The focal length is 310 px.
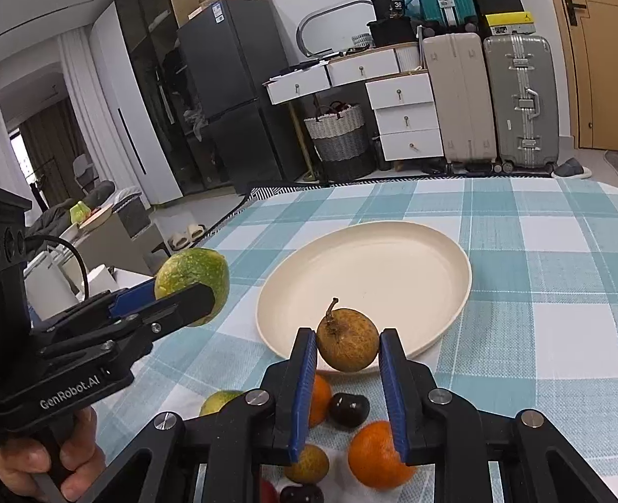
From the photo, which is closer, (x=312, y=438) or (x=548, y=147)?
(x=312, y=438)

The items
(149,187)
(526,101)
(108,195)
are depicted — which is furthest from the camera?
(149,187)

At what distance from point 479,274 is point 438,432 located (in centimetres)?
25.0

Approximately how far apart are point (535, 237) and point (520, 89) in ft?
4.58

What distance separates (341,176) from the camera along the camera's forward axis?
2.02 m

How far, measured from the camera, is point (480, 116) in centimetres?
136.2

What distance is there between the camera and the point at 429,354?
0.22 meters

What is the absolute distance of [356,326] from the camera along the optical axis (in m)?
0.12

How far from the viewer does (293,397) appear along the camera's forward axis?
8.0 centimetres

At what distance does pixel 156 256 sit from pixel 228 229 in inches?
56.58

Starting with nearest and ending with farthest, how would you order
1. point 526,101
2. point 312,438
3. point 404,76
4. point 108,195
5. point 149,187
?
point 312,438, point 526,101, point 404,76, point 108,195, point 149,187

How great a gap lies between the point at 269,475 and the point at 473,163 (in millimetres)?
1812

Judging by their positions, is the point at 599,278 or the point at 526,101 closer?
the point at 599,278

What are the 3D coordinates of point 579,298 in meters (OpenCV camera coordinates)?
(0.238, 0.040, 0.191)

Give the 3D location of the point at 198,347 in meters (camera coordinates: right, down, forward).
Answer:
(-0.127, 0.106, 0.321)

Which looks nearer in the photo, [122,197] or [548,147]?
[548,147]

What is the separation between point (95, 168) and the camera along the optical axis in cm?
303.4

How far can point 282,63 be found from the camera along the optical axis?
1985 mm

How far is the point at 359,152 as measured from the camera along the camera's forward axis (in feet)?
6.29

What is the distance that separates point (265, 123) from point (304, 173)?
49.7 cm

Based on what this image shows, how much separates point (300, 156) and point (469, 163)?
1.20 meters

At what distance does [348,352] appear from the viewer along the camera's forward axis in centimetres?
11.5

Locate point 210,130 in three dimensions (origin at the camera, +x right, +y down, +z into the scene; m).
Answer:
(-0.791, -0.942, 2.205)
